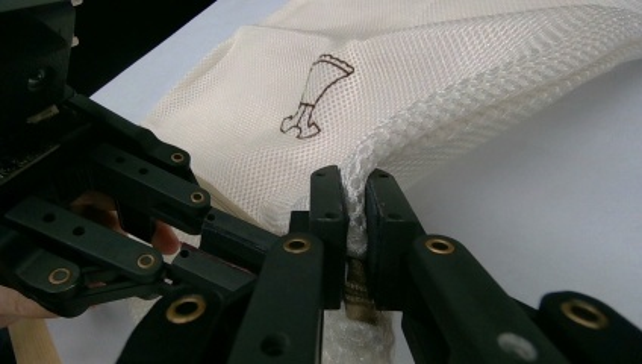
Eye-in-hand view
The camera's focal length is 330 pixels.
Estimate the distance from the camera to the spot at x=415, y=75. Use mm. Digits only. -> 230
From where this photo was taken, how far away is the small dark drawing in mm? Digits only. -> 277
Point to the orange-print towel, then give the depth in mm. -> Not in view.
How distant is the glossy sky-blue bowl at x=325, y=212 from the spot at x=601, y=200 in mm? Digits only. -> Not visible.
